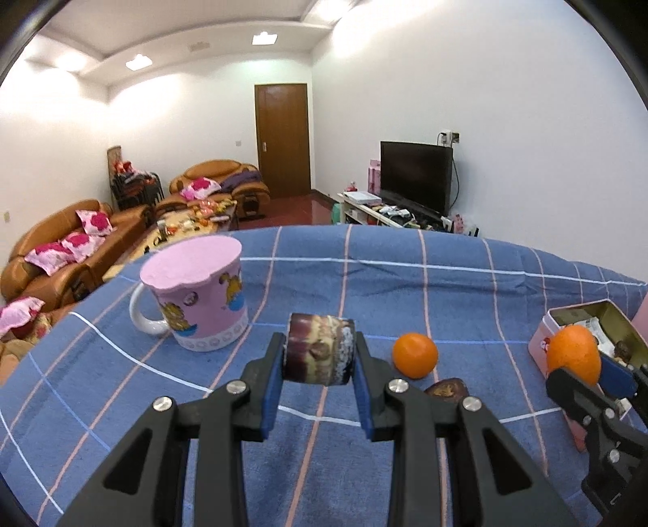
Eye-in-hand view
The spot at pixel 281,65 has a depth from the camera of 3028mm.
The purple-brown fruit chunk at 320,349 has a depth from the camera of 99mm.
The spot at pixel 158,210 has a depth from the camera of 2611mm.
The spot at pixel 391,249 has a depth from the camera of 276mm.
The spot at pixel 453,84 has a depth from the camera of 1067mm.
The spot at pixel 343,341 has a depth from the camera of 102mm.
